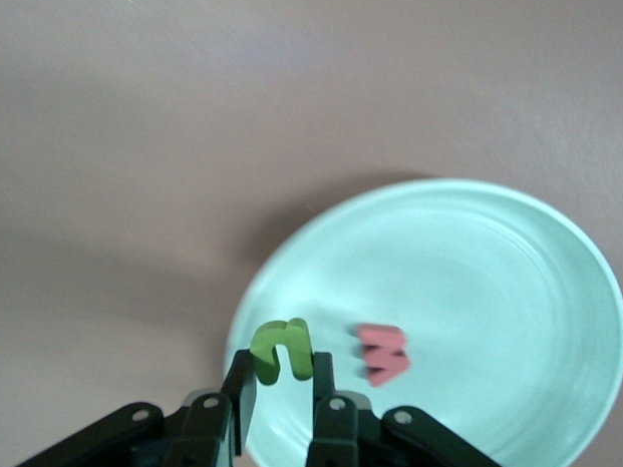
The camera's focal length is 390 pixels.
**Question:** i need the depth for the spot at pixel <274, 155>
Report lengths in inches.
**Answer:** 7.3

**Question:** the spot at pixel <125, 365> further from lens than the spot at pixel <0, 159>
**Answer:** yes

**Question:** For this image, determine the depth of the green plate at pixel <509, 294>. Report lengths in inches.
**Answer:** 7.9

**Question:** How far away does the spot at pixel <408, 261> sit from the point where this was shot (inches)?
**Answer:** 7.7

